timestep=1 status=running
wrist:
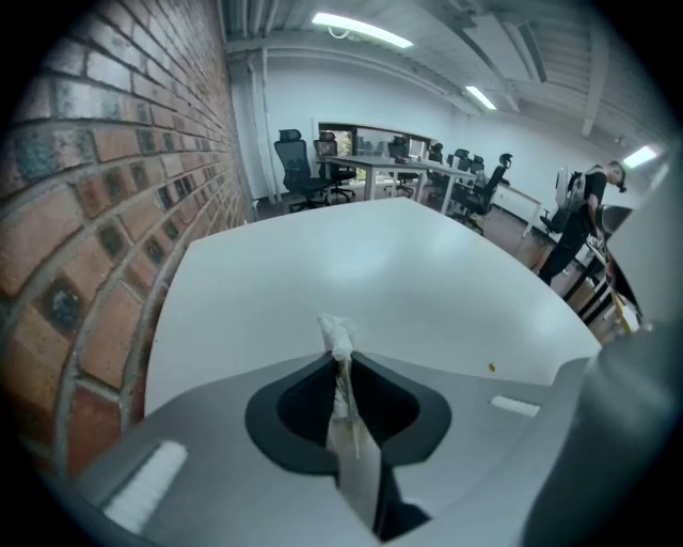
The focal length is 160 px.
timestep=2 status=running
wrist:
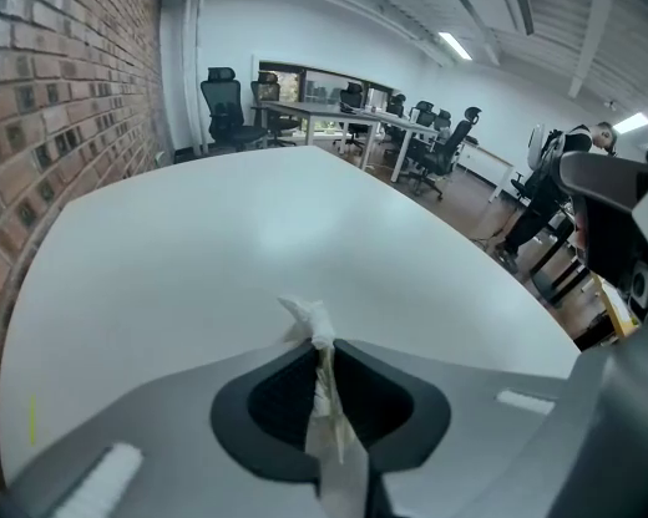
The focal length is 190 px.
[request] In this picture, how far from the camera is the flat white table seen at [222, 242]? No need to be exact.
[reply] The camera is separated from the flat white table seen at [222, 242] by 171 mm.
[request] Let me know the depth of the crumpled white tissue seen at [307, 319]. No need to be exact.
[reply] The crumpled white tissue seen at [307, 319] appears at a camera distance of 132 mm.
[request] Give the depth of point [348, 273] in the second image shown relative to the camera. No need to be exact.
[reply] Measured from the camera, point [348, 273] in the second image shown is 166 mm away.
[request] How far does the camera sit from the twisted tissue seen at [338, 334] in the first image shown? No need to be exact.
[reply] The twisted tissue seen at [338, 334] in the first image shown sits 119 mm from the camera.
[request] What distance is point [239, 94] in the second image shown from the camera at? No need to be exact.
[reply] From the lens, point [239, 94] in the second image shown is about 1624 mm away.
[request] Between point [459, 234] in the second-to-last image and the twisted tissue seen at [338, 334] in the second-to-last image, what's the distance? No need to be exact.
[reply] The estimated distance from the twisted tissue seen at [338, 334] in the second-to-last image to point [459, 234] in the second-to-last image is 335 mm.
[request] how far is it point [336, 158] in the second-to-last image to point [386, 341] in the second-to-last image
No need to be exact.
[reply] In the real scene, point [336, 158] in the second-to-last image and point [386, 341] in the second-to-last image are separated by 2262 mm, point to point.
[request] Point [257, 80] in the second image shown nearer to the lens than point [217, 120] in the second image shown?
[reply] No
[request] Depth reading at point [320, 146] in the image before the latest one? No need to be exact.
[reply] The distance from the camera to point [320, 146] in the image before the latest one is 2462 mm.
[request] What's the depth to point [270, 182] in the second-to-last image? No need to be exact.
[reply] The camera is separated from point [270, 182] in the second-to-last image by 2456 mm.
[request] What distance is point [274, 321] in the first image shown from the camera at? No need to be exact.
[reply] Point [274, 321] in the first image shown sits 150 mm from the camera.
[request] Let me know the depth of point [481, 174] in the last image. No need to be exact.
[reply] From the lens, point [481, 174] in the last image is about 3261 mm away.
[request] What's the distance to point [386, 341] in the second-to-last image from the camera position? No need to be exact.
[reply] Seen from the camera, point [386, 341] in the second-to-last image lies at a depth of 135 mm.
